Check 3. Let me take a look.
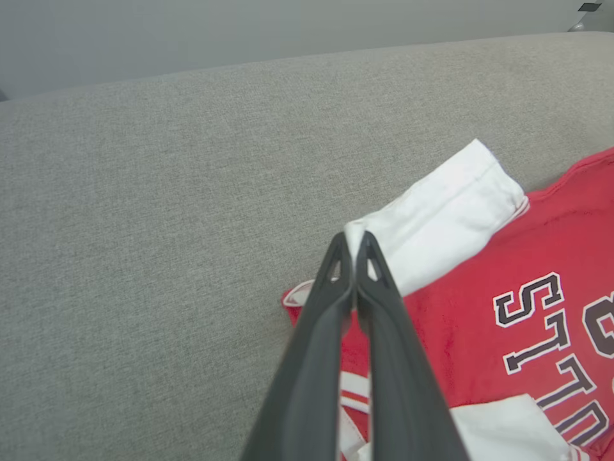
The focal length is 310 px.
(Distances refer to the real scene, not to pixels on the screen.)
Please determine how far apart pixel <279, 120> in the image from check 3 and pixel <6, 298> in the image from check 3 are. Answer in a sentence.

A string stretched from pixel <279, 120> in the image from check 3 to pixel <6, 298> in the image from check 3 would measure 22.5cm.

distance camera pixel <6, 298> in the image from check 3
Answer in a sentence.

Pixel <6, 298> in the image from check 3 sits 20.4cm from the camera.

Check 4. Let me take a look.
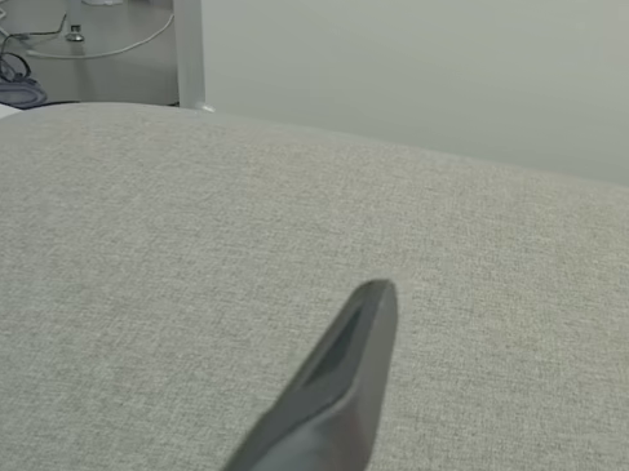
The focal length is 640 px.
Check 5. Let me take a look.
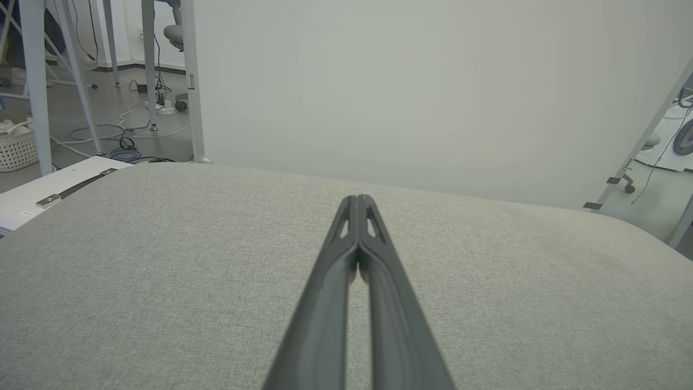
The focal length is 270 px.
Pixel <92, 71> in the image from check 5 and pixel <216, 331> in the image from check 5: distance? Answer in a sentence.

The direct distance between pixel <92, 71> in the image from check 5 and pixel <216, 331> in the image from check 5 works out to 310.8cm.

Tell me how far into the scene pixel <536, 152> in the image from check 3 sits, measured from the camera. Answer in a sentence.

The depth of pixel <536, 152> in the image from check 3 is 28.0cm.

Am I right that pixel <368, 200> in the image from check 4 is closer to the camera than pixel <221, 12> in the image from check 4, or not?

Yes

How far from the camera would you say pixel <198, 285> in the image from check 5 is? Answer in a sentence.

By my estimate, pixel <198, 285> in the image from check 5 is 24.1cm from the camera.

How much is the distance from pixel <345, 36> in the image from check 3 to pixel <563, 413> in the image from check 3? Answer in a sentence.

In the real scene, pixel <345, 36> in the image from check 3 and pixel <563, 413> in the image from check 3 are separated by 59.3cm, point to point.

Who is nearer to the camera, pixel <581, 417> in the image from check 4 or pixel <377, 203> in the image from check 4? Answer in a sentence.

Between pixel <377, 203> in the image from check 4 and pixel <581, 417> in the image from check 4, the nearer to the camera turns out to be pixel <581, 417> in the image from check 4.

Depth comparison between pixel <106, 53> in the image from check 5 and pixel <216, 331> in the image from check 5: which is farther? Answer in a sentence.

Seen from the camera, of pixel <106, 53> in the image from check 5 and pixel <216, 331> in the image from check 5 the further one is pixel <106, 53> in the image from check 5.

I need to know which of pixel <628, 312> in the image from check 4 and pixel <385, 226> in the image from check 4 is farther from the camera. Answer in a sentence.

In terms of distance to the camera, between pixel <628, 312> in the image from check 4 and pixel <385, 226> in the image from check 4 the larger belongs to pixel <385, 226> in the image from check 4.

